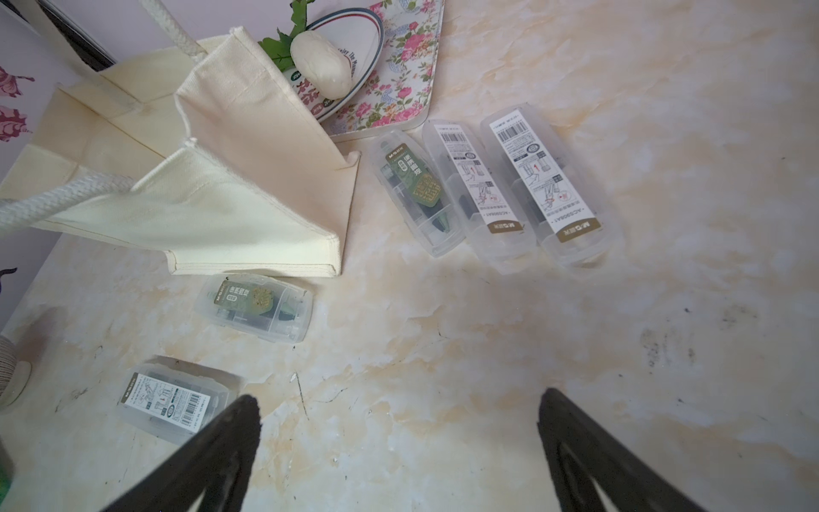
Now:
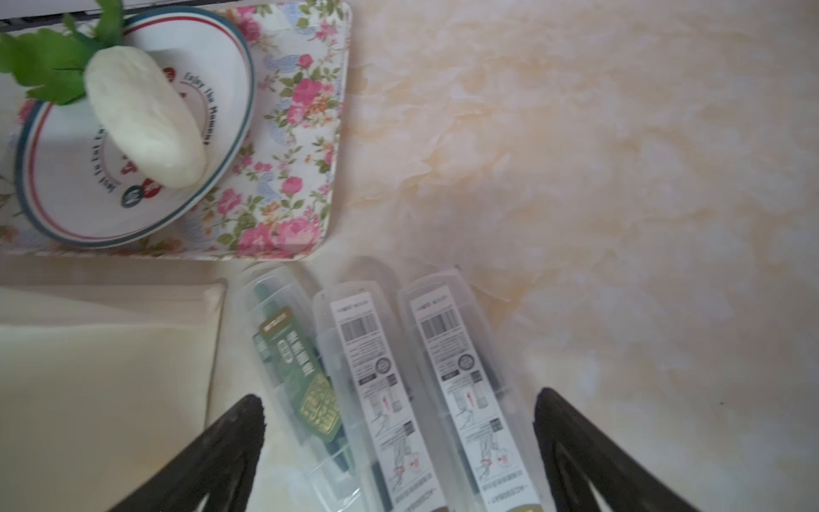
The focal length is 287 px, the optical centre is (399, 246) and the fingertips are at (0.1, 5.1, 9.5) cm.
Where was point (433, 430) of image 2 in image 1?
[508, 189]
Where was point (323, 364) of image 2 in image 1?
[428, 168]
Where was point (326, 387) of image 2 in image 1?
[430, 178]
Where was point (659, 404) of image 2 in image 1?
[715, 167]
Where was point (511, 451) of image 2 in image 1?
[570, 191]
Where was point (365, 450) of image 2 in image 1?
[457, 189]
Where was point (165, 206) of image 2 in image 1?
[327, 110]
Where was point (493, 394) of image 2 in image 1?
[555, 162]
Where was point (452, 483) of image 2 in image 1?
[522, 215]
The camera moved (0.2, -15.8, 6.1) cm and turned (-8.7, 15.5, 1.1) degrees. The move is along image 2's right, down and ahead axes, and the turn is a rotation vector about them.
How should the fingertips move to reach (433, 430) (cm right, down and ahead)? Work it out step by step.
In image 1: (508, 189)
Lens distortion: small
Corrected for the turn = (508, 189) rotated by (8.7, -15.5, -1.1) degrees = (427, 146)
Disparity in y = 146 - 430 = -284 px
Pixels from centre = 146 - 246 = -100 px
Depth = (focal length × move down - pixels from centre × move ahead) / disparity = (287 × (-15.8) - (-100) × 6.1) / (-284) = (-4534.6 - (-610)) / (-284) = -3924.6 / (-284) = 13.8 cm
Right of the camera ≈ 1.7 cm
Down from the camera ≈ 8.3 cm
Offset = (right, down, depth) - fingertips = (1.7, 8.3, 13.8) - (0.1, 5.1, 9.5) = (1.6, 3.2, 4.3) cm
Would the fingertips close on that exact spot? no
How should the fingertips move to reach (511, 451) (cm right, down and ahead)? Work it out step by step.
In image 1: (570, 191)
Lens distortion: small
Corrected for the turn = (570, 191) rotated by (8.7, -15.5, -1.1) degrees = (480, 151)
Disparity in y = 151 - 451 = -300 px
Pixels from centre = 151 - 246 = -95 px
Depth = (focal length × move down - pixels from centre × move ahead) / disparity = (287 × (-15.8) - (-95) × 6.1) / (-300) = (-4534.6 - (-579.5)) / (-300) = -3955.1 / (-300) = 13.2 cm
Right of the camera ≈ 5.2 cm
Down from the camera ≈ 8.8 cm
Offset = (right, down, depth) - fingertips = (5.2, 8.8, 13.2) - (0.1, 5.1, 9.5) = (5.1, 3.7, 3.7) cm
Would the fingertips close on that exact spot? no
